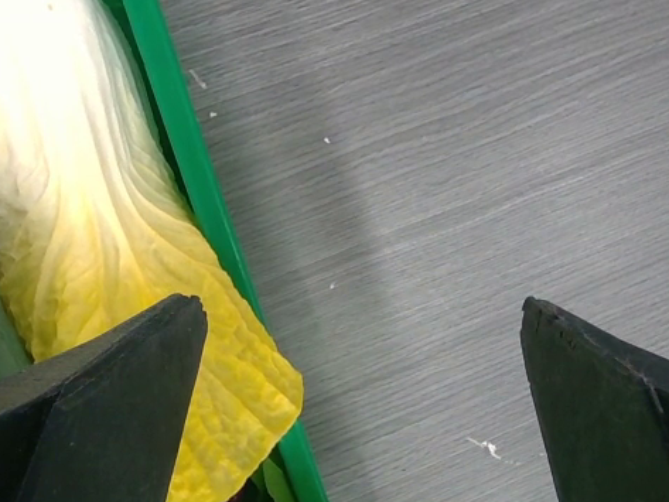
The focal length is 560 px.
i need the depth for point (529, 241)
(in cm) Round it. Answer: 29 centimetres.
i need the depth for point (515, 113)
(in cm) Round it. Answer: 28 centimetres.
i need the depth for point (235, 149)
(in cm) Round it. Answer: 27 centimetres.
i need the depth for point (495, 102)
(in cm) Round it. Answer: 28 centimetres.
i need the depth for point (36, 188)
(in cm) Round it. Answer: 19 centimetres.
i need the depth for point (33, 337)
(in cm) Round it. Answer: 18 centimetres.
